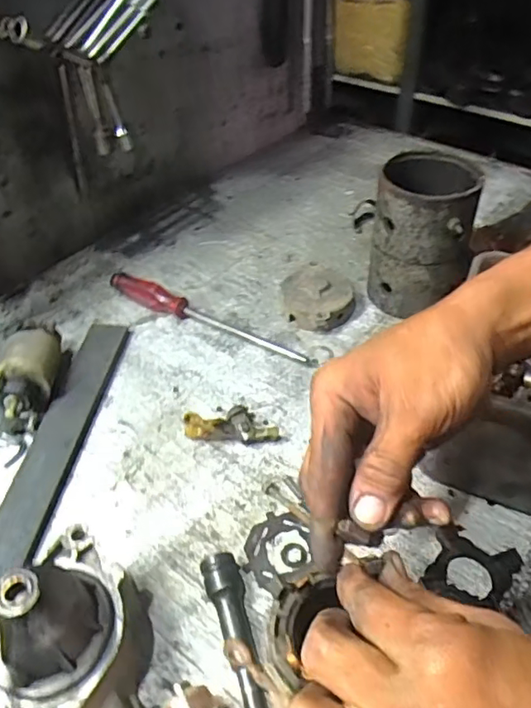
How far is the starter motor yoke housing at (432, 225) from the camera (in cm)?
52.5
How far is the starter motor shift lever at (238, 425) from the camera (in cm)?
44.1
